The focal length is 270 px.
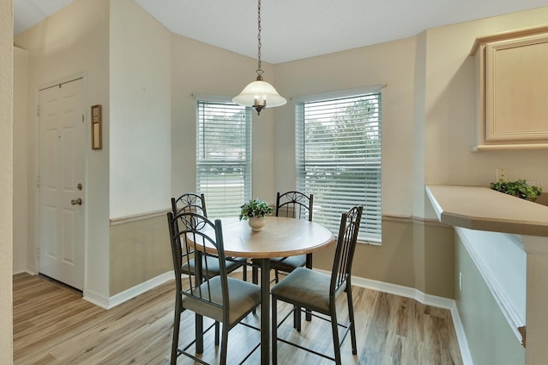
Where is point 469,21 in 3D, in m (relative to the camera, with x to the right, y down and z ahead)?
(1.72, -1.42, 2.37)

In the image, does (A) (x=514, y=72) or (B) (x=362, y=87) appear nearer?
(A) (x=514, y=72)

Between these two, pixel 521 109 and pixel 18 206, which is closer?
pixel 521 109

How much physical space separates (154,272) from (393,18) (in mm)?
3401

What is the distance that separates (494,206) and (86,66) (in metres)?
3.23

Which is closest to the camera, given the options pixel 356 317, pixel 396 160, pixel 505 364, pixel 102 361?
pixel 505 364

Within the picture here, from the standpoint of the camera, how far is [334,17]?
96.9 inches

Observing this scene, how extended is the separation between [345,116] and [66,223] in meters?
3.19

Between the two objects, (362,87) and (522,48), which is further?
(362,87)

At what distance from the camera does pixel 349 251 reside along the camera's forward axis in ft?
5.88

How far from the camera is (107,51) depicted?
7.77 feet

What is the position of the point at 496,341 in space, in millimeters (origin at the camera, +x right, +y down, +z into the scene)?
(983, 700, 1181)

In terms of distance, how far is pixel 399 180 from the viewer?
276 cm

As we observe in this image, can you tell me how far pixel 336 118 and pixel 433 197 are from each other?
176 cm

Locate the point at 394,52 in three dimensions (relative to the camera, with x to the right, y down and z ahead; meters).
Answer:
(1.23, -1.33, 2.74)

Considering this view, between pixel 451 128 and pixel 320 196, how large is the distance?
1455 millimetres

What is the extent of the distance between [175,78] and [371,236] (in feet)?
9.13

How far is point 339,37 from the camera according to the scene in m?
2.77

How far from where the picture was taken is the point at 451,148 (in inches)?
97.0

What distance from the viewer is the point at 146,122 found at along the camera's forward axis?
2.71m

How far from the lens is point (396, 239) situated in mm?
2778

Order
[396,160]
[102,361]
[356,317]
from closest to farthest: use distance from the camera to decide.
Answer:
1. [102,361]
2. [356,317]
3. [396,160]

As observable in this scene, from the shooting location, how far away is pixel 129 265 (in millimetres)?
2599
